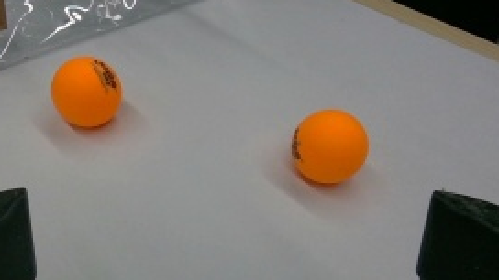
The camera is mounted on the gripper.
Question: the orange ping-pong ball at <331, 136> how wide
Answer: I'd put it at 1.5 inches.

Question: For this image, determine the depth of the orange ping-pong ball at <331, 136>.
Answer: It's 7.9 inches away.

